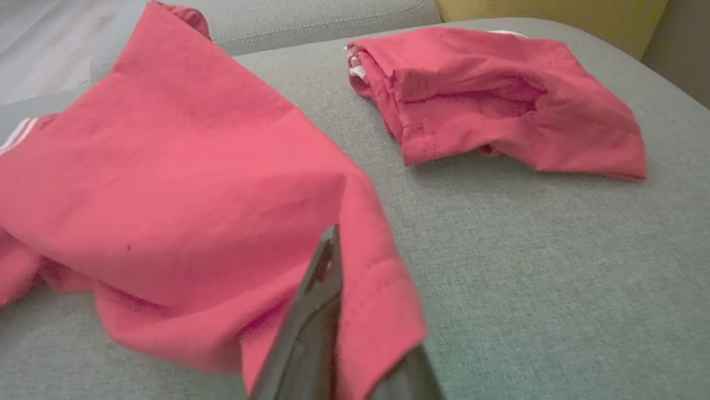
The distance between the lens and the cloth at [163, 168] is 18.6 cm.
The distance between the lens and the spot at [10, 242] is 17.8 cm.
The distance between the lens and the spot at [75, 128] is 21.3 cm.
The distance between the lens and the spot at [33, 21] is 184.2 cm.
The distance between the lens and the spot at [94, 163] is 19.3 cm.
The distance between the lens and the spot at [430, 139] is 21.2 cm.
